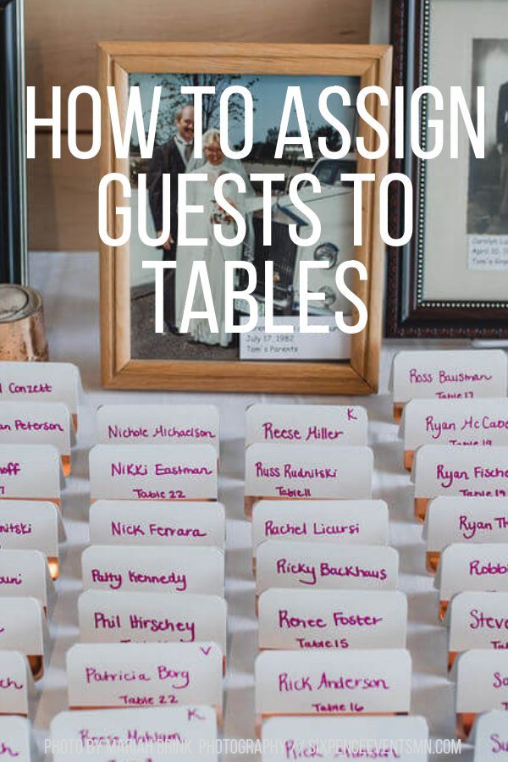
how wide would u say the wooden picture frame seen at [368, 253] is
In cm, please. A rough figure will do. 21 cm
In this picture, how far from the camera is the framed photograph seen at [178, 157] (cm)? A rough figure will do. Approximately 169 cm.
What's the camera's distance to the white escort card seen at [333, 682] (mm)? The depth is 1398 mm.
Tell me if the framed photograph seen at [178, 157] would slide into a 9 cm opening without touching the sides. no
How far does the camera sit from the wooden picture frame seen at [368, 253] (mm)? Roughly 1703 mm from the viewpoint.
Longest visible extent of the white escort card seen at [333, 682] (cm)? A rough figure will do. around 10 cm
